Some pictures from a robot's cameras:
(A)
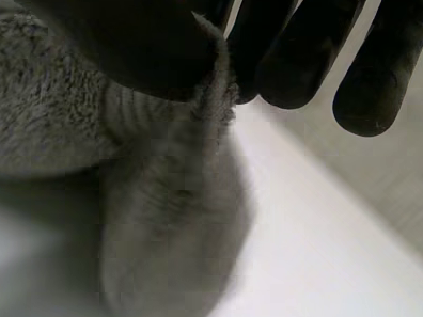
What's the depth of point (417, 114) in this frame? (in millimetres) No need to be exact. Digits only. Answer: 601
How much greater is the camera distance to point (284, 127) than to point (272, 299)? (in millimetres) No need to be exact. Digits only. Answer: 379
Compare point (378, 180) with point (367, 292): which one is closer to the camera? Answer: point (367, 292)
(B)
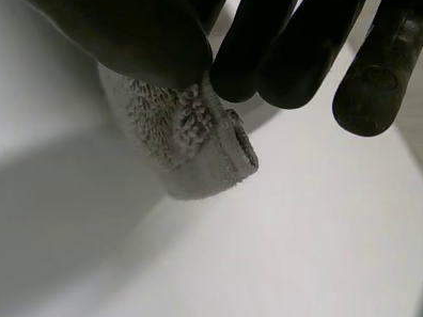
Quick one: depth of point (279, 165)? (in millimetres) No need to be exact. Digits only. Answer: 411
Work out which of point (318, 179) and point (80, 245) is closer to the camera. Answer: point (80, 245)
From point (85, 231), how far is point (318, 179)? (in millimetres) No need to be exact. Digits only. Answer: 278
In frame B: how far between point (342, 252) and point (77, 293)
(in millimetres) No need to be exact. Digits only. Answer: 290
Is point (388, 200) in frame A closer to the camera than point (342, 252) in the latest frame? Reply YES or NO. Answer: NO
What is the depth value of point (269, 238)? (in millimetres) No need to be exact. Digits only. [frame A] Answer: 376
